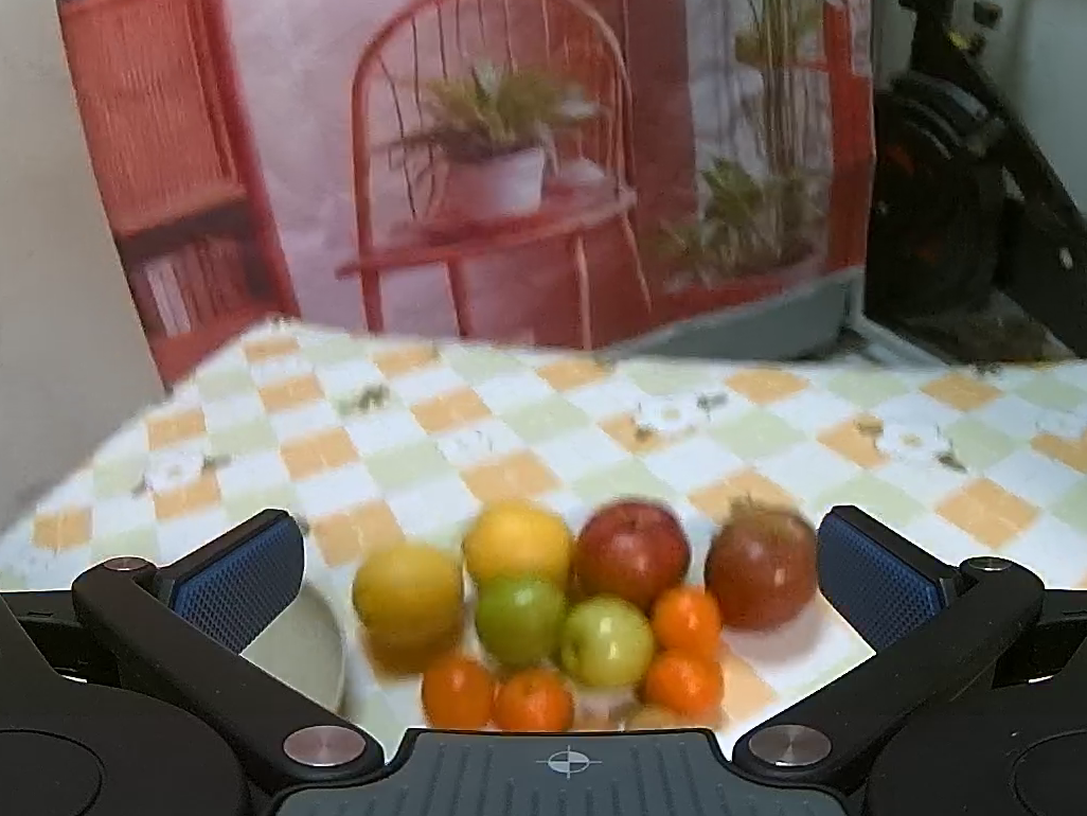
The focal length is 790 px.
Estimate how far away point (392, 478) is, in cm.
55.2
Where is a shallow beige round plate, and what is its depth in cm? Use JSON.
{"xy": [298, 646], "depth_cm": 39.7}
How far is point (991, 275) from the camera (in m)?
1.304
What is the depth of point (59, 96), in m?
1.026
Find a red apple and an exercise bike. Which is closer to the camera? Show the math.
Red apple: pixel (634, 547), depth ≈ 38.8 cm
Exercise bike: pixel (975, 216), depth ≈ 127.9 cm
Depths: 38.8 < 127.9
Closer to the camera: red apple
